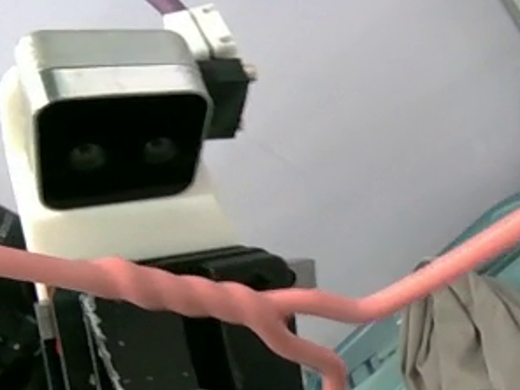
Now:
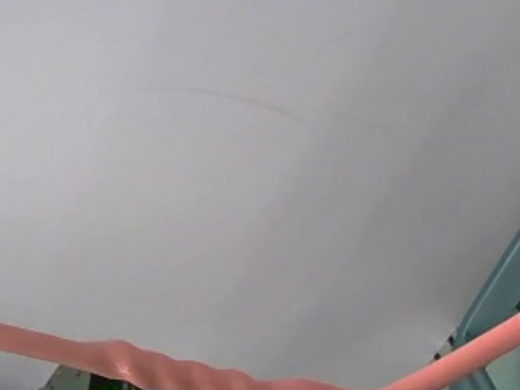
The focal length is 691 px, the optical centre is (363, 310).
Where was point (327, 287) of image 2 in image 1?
hidden
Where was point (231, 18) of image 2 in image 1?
hidden
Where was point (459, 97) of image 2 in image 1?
[370, 162]
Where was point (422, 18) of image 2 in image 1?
[360, 84]
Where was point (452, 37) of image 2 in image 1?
[380, 109]
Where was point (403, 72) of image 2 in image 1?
[328, 125]
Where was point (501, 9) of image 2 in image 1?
[427, 99]
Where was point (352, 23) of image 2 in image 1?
[298, 67]
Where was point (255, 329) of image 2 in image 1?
hidden
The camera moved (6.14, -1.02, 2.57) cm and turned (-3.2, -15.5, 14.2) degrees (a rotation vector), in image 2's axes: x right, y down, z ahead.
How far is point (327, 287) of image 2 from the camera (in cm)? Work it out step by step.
Same point in image 1: hidden, so can't triangulate
Depth by eye ≈ 76.2 cm
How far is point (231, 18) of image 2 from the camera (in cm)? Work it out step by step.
Same point in image 1: hidden, so can't triangulate
Depth by eye ≈ 57.4 cm
